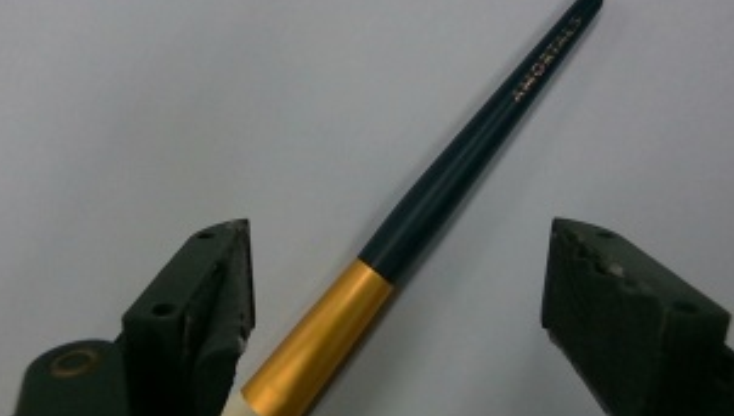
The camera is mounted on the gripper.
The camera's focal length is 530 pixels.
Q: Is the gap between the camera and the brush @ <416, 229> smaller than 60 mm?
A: no
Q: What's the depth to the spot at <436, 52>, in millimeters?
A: 160 mm
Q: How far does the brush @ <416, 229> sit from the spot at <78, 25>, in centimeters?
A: 13.0 cm
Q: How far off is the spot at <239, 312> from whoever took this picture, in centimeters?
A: 8.4 cm
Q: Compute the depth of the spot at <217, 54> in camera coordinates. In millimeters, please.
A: 166 mm
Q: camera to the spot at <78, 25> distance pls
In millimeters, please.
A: 172 mm
